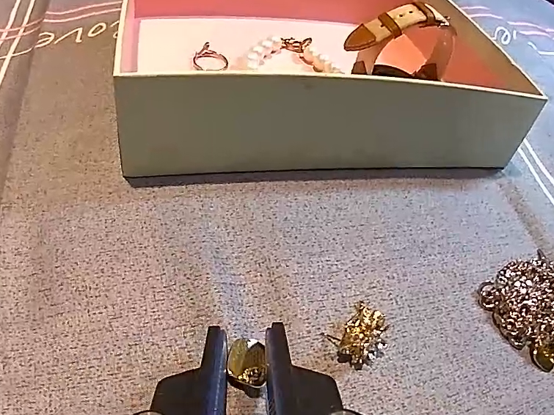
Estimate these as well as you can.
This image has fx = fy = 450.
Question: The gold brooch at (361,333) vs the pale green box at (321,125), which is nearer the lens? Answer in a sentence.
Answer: Between the pale green box at (321,125) and the gold brooch at (361,333), the nearer to the camera turns out to be the gold brooch.

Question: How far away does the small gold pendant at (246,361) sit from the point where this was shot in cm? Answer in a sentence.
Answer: The small gold pendant at (246,361) sits 12.9 cm from the camera.

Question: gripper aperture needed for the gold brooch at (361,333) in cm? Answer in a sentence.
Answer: The real width of the gold brooch at (361,333) is roughly 2.0 cm.

